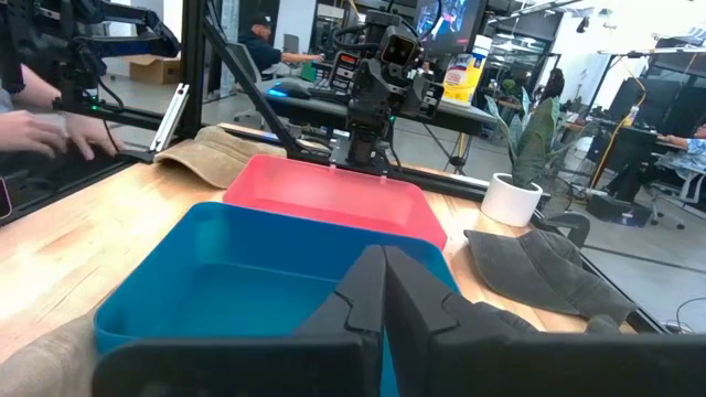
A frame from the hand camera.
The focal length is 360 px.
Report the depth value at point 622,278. 97.0 inches or so.
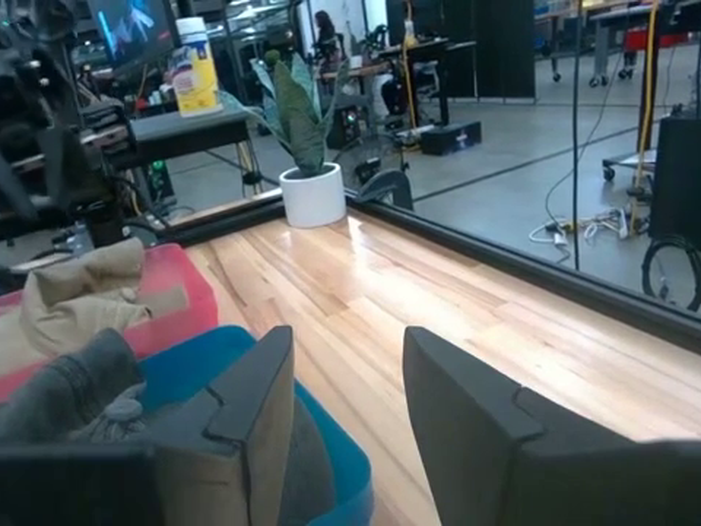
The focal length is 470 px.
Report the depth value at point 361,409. 13.5 inches or so.
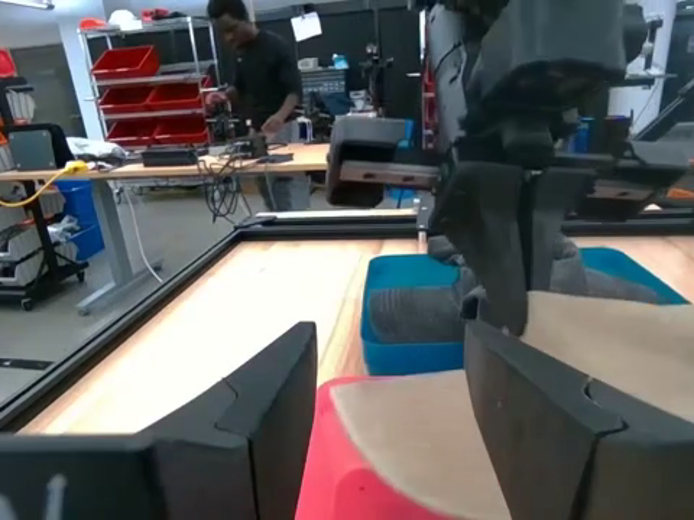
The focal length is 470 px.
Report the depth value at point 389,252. 28.6 inches or so.
